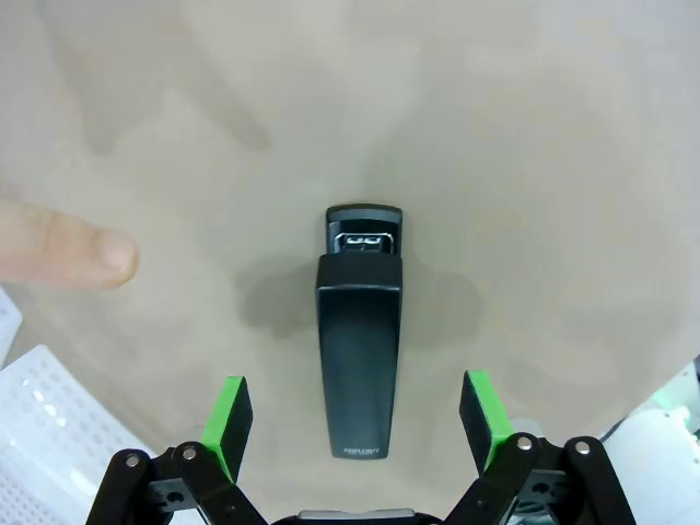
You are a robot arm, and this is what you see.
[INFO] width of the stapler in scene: 0.03 meters
